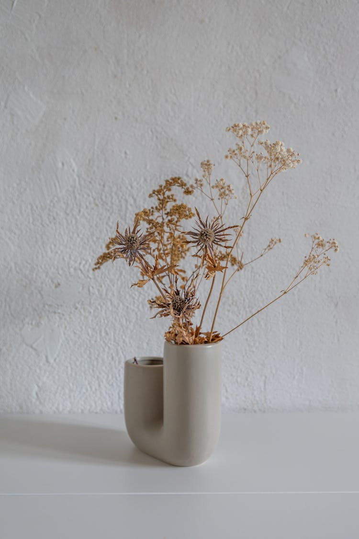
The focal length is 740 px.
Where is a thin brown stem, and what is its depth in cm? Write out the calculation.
Location: (207, 301)
Edge pixels: (199, 330), (215, 273)
Size in the image = √((215 - 199)² + (330 - 273)²) = 59 px
True size ≈ 8.0 cm
Depth = focal length × true size / size in the image = 740 × 8.0 / 59 = 100.3 cm
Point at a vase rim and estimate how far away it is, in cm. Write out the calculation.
Location: (194, 345)
Edge pixels: (164, 345), (220, 343)
Size in the image = √((220 - 164)² + (345 - 343)²) = 56 px
True size ≈ 7.4 cm
Depth = focal length × true size / size in the image = 740 × 7.4 / 56 = 97.8 cm
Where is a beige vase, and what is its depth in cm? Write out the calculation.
Location: (175, 402)
Edge pixels: (168, 463), (182, 345)
Size in the image = √((182 - 168)² + (463 - 345)²) = 119 px
True size ≈ 16.0 cm
Depth = focal length × true size / size in the image = 740 × 16.0 / 119 = 99.5 cm
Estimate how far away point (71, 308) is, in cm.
121.6
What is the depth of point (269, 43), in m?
1.20
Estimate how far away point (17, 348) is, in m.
1.21
